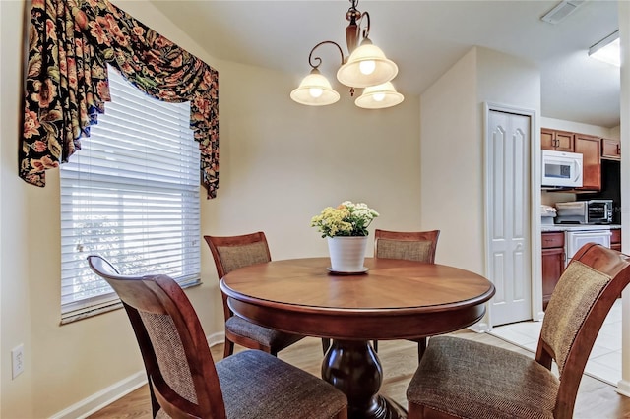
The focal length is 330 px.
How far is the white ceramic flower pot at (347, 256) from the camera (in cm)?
153.5
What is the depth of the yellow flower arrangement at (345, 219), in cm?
150.3
